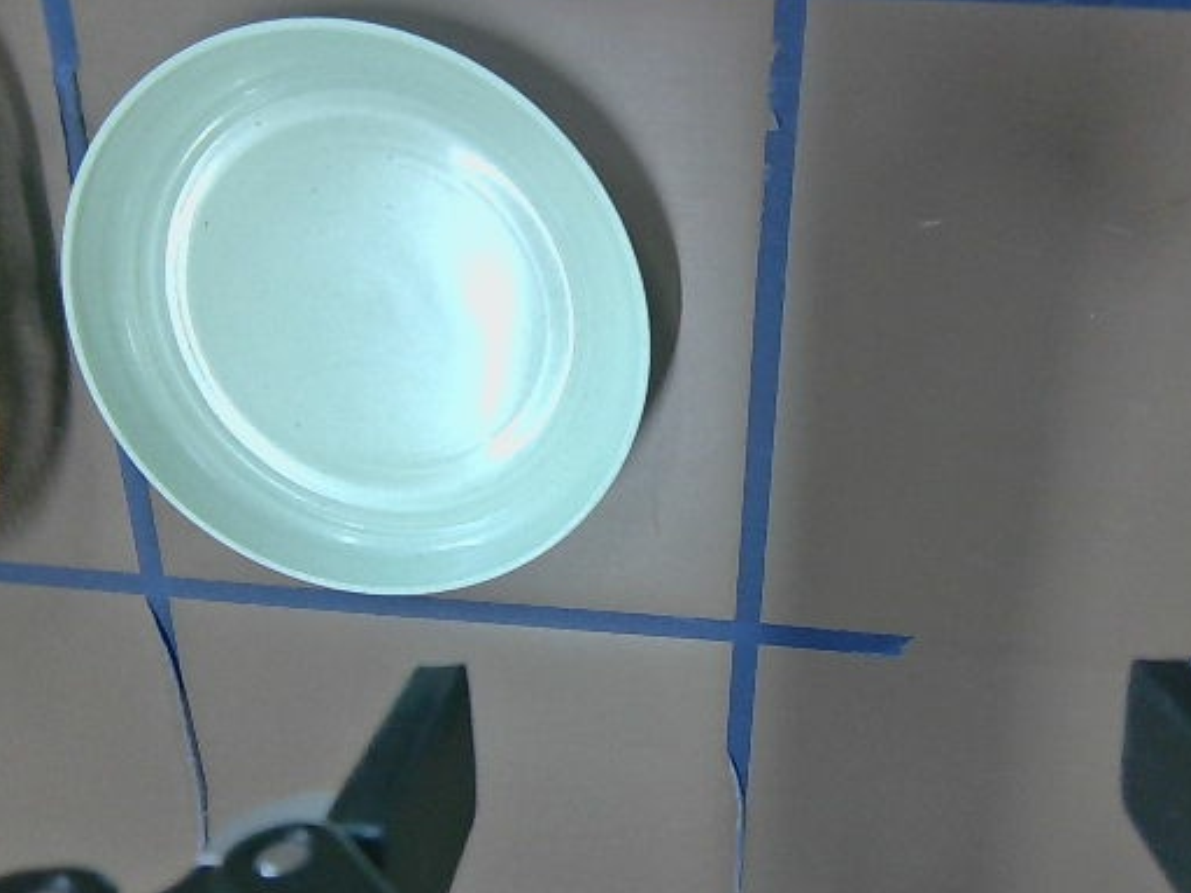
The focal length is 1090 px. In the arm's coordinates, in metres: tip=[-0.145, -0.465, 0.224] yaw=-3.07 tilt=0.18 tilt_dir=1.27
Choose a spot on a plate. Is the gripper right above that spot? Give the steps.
Plate: at (355, 301)
Going straight down, the gripper lands at: (807, 296)
Offset right in the picture ≈ -0.155 m
Offset up in the picture ≈ -0.001 m
Picture right, in the arm's axes = (cos(yaw), sin(yaw)) = (cos(-3.07), sin(-3.07)) = (-0.997, -0.072)
Picture up, in the arm's axes = (-sin(yaw), cos(yaw)) = (0.072, -0.997)
Move = offset right * picture right + offset up * picture up = -0.155 * (-0.997, -0.072) + (-0.001) * (0.072, -0.997) = (0.154, 0.012) m
Goal = tip + move = (-0.145, -0.465) + (0.154, 0.012) = (0.009, -0.453) m
Distance to move = sqrt(0.154^2 + 0.012^2) = 0.154 m
Lined up (within 0.02 m)? 0.154 >= 0.02, so no
